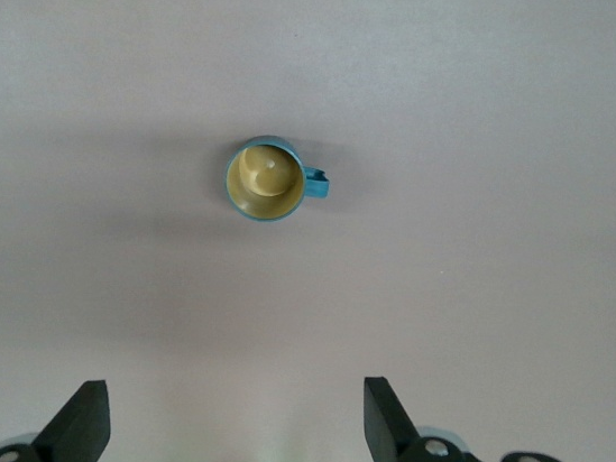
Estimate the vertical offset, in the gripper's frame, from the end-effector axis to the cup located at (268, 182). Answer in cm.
The gripper's vertical error to the cup located at (268, 182), expressed in its own frame, is 7.3 cm up.
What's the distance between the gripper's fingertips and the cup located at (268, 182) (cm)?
Measured at the fingertips, my distance to the cup located at (268, 182) is 37.5 cm.
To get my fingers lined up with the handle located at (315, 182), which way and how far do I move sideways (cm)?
To be in line with the handle located at (315, 182), the fingertips should slide 6.5 cm right.
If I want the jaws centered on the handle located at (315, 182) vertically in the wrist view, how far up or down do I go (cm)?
For the arm to point straight at the handle located at (315, 182), its up/down shift in the gripper's own frame is 7.4 cm up.
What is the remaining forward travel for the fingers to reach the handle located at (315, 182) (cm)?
The remaining forward travel before the fingers are even with the handle located at (315, 182) is 29.3 cm.
